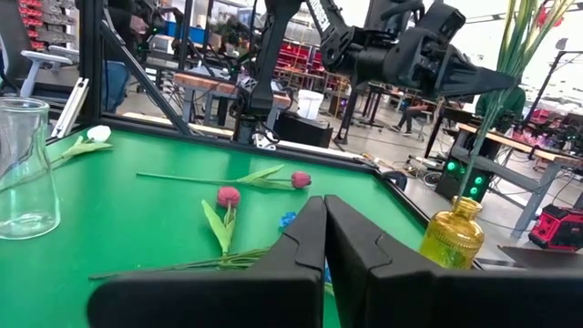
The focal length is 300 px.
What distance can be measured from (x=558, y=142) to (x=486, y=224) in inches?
40.84

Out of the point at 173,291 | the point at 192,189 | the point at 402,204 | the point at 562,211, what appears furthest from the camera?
the point at 562,211

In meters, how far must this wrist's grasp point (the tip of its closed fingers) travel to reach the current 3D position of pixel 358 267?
0.045

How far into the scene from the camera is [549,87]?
3.325 m

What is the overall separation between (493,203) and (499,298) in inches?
159.26

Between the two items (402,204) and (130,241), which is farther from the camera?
(402,204)

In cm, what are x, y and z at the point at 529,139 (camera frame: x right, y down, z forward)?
(236.8, -20.7, 288.1)

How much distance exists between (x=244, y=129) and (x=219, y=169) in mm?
162

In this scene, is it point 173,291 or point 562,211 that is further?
point 562,211

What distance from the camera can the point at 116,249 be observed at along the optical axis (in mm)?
337

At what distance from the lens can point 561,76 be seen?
3274mm

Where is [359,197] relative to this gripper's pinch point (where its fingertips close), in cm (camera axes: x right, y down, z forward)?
(14.0, 6.1, 53.6)

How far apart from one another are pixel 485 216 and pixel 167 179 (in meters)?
3.370

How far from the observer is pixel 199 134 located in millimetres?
748

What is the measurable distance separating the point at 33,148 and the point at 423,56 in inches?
17.57

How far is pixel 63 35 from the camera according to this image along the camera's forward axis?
5.115m

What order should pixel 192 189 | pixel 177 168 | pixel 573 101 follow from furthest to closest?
pixel 573 101, pixel 177 168, pixel 192 189

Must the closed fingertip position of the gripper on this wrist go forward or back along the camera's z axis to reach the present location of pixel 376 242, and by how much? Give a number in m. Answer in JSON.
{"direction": "back", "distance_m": 0.041}

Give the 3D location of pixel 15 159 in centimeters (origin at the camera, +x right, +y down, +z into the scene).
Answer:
(-28.5, -0.1, 30.2)

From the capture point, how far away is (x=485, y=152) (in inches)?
130.95

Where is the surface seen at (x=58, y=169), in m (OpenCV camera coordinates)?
(-0.376, 0.015, 0.473)

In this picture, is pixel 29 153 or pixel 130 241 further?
pixel 130 241

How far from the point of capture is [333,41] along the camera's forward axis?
494 millimetres

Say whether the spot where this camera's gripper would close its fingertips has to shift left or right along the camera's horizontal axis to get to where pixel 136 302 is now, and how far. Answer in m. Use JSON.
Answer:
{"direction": "left", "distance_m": 0.029}

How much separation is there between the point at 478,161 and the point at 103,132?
348.9 cm

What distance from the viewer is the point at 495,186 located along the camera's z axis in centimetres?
338.0

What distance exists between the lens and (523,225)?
2729 millimetres
